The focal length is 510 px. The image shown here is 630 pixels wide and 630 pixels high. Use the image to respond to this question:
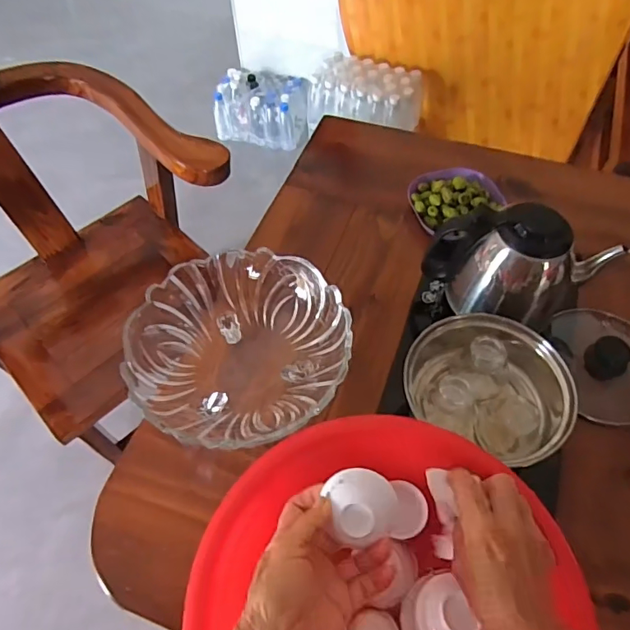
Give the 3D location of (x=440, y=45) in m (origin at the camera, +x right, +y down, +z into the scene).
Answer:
(0.382, -0.821, 1.545)

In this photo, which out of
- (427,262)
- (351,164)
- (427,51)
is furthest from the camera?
(427,51)

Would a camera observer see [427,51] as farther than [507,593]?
Yes

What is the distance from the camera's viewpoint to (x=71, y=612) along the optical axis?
3.621 ft

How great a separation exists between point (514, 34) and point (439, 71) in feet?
0.78

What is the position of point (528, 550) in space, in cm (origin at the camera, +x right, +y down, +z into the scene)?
(15.3, 16.8, 36.3)

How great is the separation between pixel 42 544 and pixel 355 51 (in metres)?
1.66

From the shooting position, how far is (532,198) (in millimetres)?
783

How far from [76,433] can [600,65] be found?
1610 millimetres

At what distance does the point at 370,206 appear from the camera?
0.77 metres

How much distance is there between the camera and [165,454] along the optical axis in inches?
22.34

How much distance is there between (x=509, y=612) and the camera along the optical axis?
1.112ft

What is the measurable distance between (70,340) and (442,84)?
135.8 cm

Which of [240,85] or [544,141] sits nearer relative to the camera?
[544,141]

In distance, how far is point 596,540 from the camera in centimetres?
49.7

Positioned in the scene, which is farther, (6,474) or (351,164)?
(6,474)

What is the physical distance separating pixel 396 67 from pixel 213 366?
1.36m

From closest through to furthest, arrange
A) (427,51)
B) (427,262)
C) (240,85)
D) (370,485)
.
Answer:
1. (370,485)
2. (427,262)
3. (427,51)
4. (240,85)

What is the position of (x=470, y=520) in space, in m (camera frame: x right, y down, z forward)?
(0.115, 0.152, 0.375)

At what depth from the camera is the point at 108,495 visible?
53.3 cm

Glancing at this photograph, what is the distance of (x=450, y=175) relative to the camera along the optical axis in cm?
75.7

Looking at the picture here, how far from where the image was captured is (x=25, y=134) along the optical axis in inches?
69.42

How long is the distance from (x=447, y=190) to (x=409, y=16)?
108.4 cm
